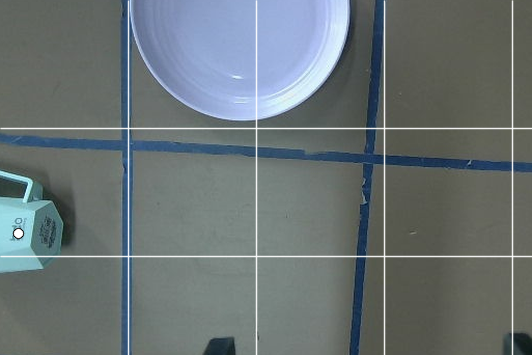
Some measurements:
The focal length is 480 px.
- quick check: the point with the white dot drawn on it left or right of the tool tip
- Left
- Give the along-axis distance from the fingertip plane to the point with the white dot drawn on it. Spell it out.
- Two hundred sixty-eight millimetres
